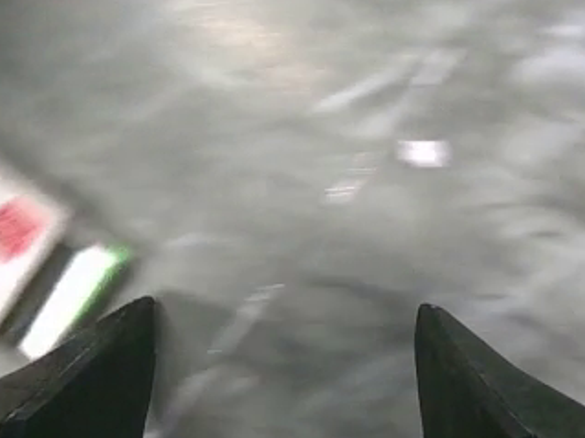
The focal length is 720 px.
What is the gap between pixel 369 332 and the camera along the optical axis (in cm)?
15.2

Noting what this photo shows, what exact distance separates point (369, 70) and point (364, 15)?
11 mm

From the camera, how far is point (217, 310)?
153 millimetres

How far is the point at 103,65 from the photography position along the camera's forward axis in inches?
5.98

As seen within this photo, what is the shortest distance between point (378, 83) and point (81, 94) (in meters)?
0.062

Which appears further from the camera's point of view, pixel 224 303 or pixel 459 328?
pixel 224 303

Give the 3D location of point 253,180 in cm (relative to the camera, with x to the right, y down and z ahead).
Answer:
(-0.8, -0.8, 15.2)

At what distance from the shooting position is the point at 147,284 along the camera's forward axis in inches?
6.02

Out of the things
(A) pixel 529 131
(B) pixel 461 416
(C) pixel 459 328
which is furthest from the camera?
(A) pixel 529 131

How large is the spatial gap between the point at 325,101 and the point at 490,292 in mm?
53

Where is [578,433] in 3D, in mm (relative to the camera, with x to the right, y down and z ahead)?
(33, 24, 81)

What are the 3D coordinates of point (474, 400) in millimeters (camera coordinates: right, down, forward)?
(24, 24, 94)

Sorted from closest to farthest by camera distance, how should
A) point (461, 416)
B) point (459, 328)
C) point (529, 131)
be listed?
point (461, 416) < point (459, 328) < point (529, 131)

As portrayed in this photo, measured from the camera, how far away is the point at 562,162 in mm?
150

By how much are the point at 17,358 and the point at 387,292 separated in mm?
80

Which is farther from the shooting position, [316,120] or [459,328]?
[316,120]

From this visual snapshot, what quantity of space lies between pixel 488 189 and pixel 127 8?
0.084 meters

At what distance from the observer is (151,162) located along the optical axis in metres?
0.152

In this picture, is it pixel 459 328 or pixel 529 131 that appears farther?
pixel 529 131

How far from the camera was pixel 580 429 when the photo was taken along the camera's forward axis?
0.082 metres

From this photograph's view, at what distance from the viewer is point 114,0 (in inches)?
5.97

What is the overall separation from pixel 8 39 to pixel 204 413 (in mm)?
89

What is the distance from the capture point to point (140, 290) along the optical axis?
0.153 metres
